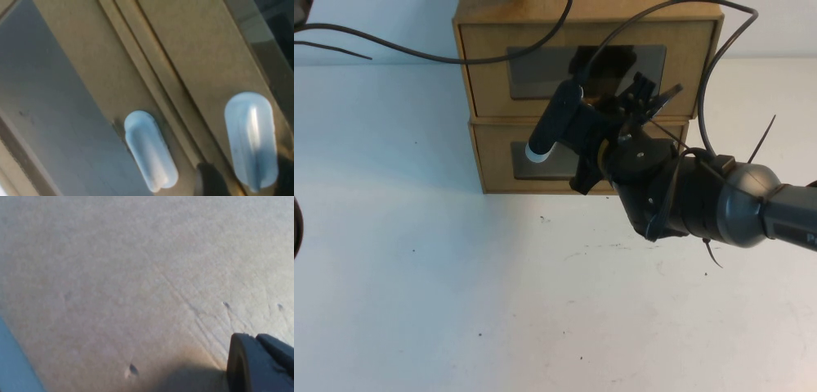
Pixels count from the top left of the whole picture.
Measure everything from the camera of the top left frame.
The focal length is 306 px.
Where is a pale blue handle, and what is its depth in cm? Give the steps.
Location: (251, 137)
Opposite edges: (244, 92), (262, 188)
Size in pixels = √((262 − 244)² + (188 − 92)²) = 98 px
Real size ≈ 3.7 cm
Depth = focal length × real size ÷ size in pixels = 306 × 3.7 ÷ 98 = 11.6 cm
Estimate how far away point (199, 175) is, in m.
0.108
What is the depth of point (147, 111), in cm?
12.6
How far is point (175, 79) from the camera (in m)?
0.115
